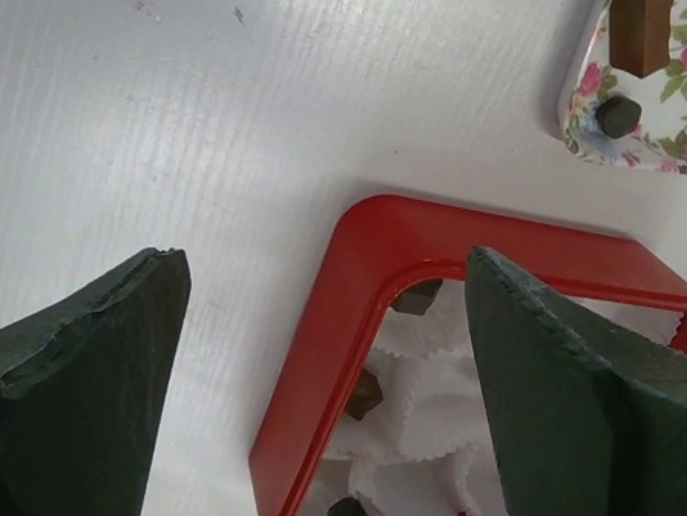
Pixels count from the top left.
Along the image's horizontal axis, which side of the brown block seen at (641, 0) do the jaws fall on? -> left
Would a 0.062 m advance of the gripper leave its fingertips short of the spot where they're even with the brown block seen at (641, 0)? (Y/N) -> Y
